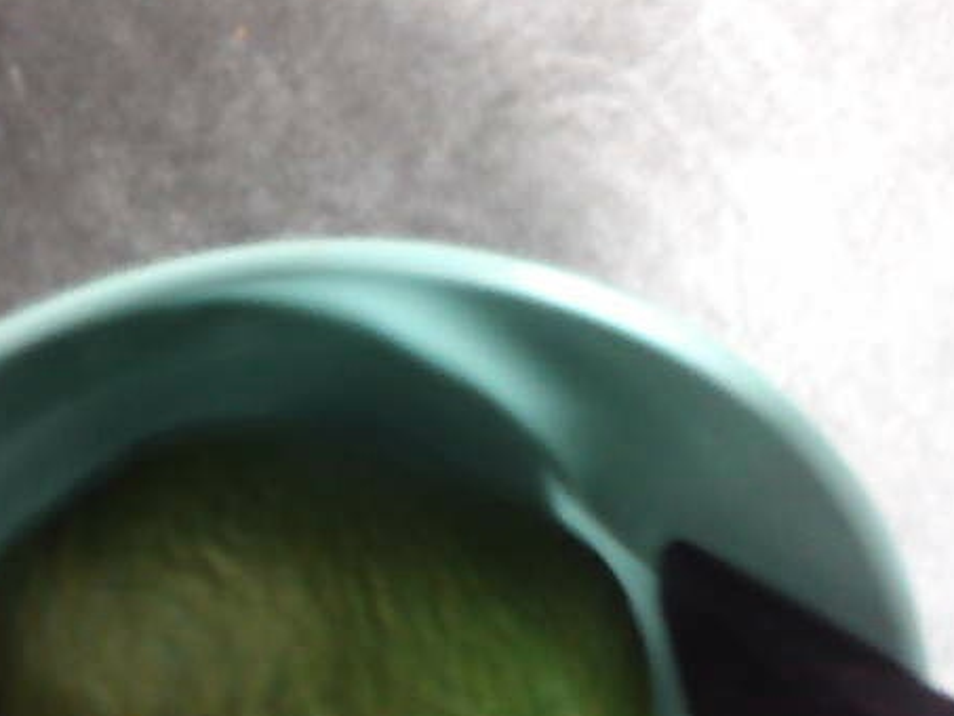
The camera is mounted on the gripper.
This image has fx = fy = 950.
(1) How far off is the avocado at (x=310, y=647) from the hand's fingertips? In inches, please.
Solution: The avocado at (x=310, y=647) is 1.2 inches away.
